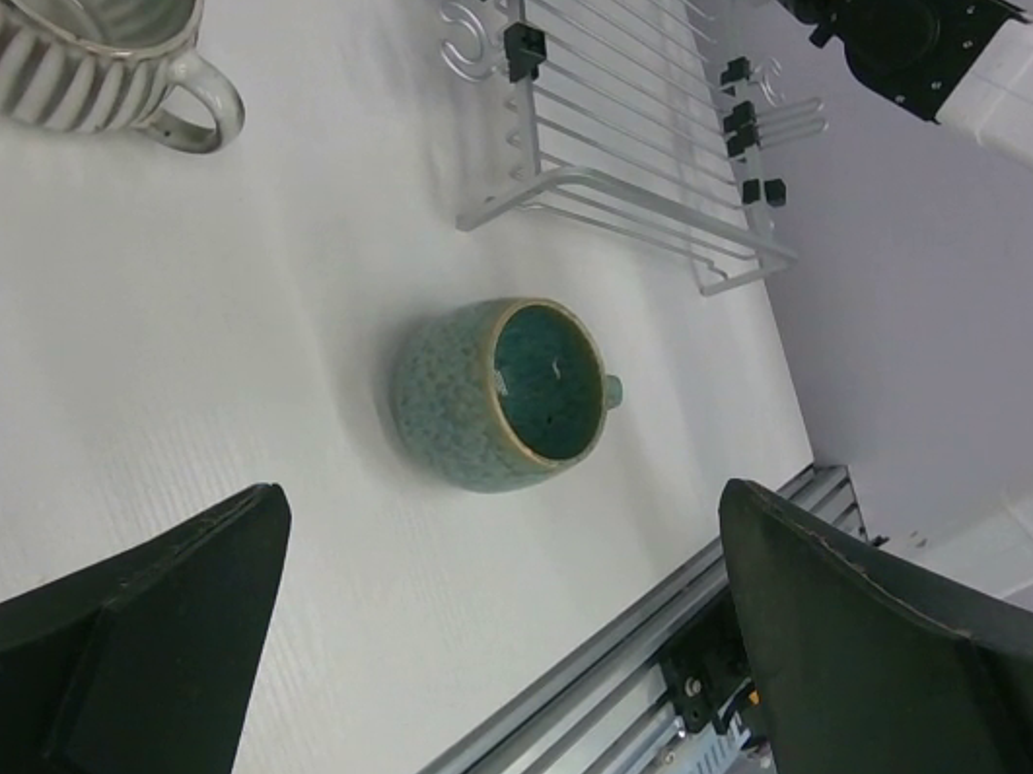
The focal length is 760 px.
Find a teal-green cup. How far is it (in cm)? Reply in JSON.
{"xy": [535, 413], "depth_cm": 44.3}
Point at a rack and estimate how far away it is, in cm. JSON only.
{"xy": [639, 148], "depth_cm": 65.7}
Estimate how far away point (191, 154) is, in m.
0.372
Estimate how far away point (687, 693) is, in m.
0.557
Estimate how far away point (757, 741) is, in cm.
62.7
